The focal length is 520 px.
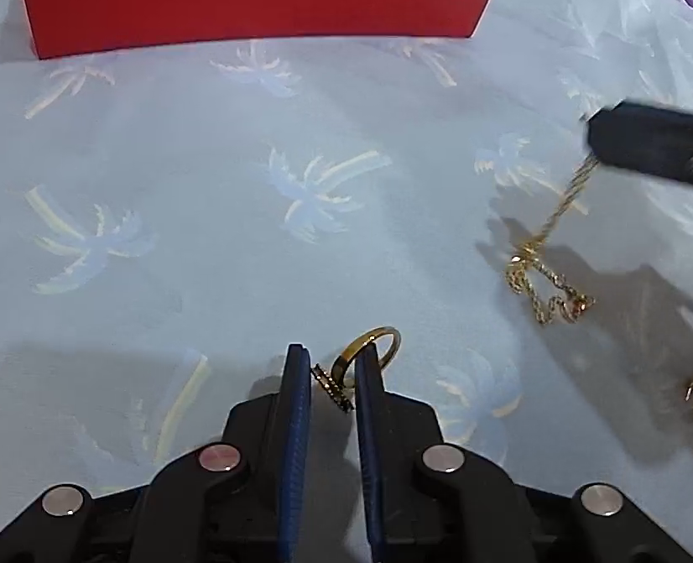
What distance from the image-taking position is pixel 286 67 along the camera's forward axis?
0.715 ft

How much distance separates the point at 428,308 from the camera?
0.16 meters

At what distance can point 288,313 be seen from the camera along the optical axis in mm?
147

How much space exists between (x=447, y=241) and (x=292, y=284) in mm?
58

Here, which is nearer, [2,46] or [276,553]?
[276,553]

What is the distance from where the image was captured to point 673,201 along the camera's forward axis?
8.67 inches

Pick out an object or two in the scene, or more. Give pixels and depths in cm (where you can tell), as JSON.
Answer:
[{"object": "gold ring", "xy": [345, 363]}, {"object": "red tray", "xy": [247, 3], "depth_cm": 20.9}, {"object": "chain", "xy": [535, 247]}]

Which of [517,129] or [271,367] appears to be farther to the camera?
[517,129]

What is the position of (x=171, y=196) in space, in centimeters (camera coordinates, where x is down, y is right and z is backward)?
(-2.7, -5.8, -16.3)

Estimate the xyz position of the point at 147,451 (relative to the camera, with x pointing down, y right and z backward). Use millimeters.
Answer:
(43, -48, -116)

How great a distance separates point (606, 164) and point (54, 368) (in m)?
0.17

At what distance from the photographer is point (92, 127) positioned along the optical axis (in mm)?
175

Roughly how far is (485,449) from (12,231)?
0.520ft

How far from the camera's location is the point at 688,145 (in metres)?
0.11

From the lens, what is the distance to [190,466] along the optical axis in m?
0.08

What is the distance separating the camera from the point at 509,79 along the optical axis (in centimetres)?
25.0

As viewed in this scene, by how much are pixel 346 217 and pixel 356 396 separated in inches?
3.22

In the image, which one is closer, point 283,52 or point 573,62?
point 283,52
